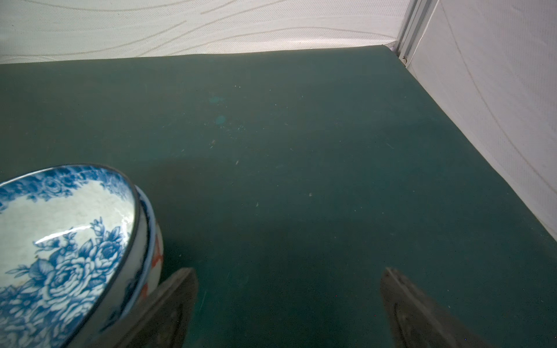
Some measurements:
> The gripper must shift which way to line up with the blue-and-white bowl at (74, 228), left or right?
Left.
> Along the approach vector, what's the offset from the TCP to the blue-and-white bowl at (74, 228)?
About 4.3cm.
